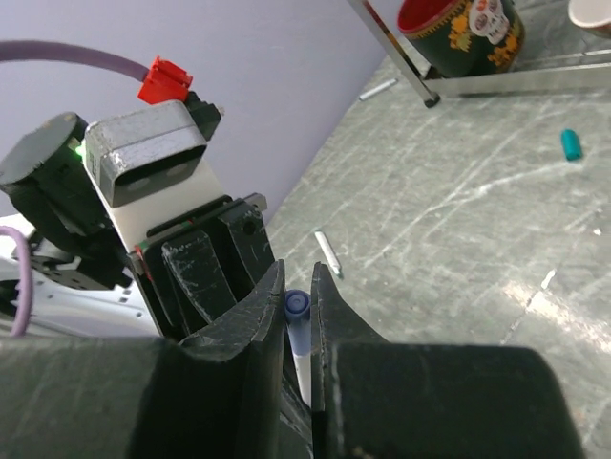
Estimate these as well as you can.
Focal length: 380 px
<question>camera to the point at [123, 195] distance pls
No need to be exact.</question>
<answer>16 cm or so.</answer>
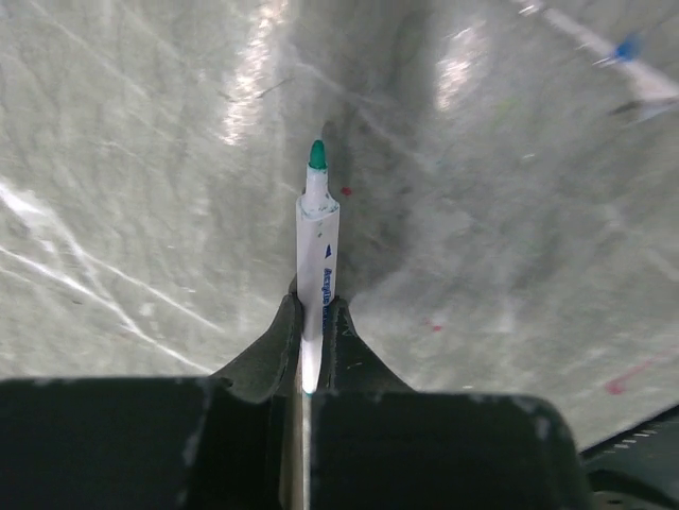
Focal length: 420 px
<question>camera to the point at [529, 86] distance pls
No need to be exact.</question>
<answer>10 cm or so.</answer>
